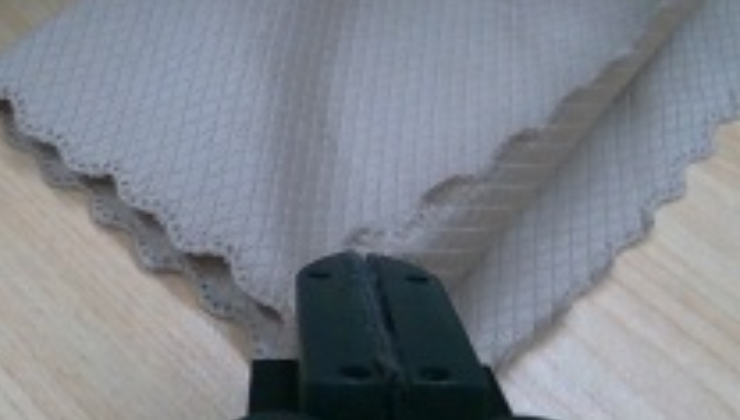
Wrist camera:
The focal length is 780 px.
Looking through the camera, the point at [638, 386] is about 12.6 centimeters away.
The distance from the camera to the point at [546, 19] exceeds that to the point at [382, 418] by 10.6 centimeters.
Seen from the camera, the point at [603, 87] lies at a depth of 16.9 centimeters.
The point at [681, 40] sits 18.1 centimeters from the camera.
The camera sees the point at [112, 407] at a depth of 11.5 centimeters.
A straight line from the point at [681, 40] to the point at [638, 386] would be 8.8 centimeters long.
